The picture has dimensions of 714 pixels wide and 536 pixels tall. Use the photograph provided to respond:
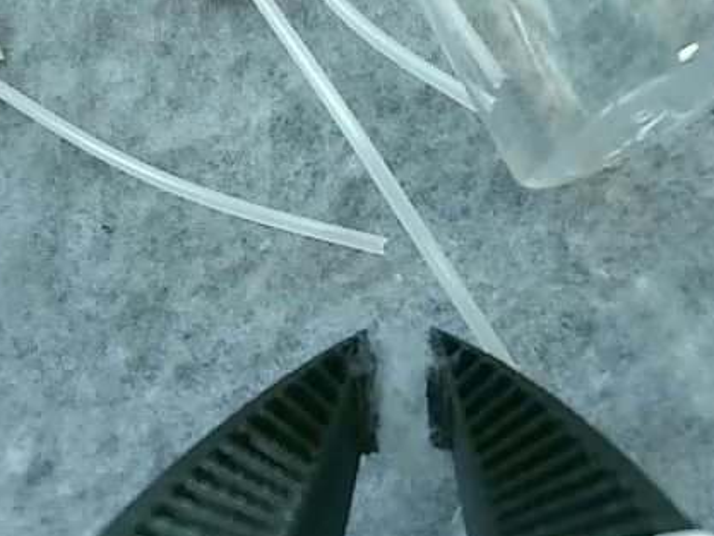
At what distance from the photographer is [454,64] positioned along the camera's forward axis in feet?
0.436

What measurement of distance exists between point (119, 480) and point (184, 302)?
0.038 m

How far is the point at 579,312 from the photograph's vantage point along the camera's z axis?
127 millimetres

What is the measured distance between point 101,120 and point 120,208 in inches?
0.70

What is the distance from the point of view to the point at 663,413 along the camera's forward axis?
4.86 inches

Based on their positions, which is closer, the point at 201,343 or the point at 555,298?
the point at 555,298

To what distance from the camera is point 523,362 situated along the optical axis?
0.431 feet

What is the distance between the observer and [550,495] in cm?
9.0

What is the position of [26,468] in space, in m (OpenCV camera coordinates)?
(-0.067, 0.040, 0.164)

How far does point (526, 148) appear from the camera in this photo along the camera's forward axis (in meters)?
0.128

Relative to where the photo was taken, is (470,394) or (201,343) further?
(201,343)

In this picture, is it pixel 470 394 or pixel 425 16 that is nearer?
pixel 470 394

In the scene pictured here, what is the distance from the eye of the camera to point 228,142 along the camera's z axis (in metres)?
0.148

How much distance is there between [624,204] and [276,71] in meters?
0.068

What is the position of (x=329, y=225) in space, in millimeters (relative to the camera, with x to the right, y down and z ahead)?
(-5, -8, 142)

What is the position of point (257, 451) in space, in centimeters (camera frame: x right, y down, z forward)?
(-1.3, 2.3, 10.1)

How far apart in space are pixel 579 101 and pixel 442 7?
0.029 m

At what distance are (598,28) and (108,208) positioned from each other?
0.323 feet

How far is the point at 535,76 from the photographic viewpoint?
127mm

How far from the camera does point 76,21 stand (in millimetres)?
157

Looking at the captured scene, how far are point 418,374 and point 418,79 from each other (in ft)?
0.171
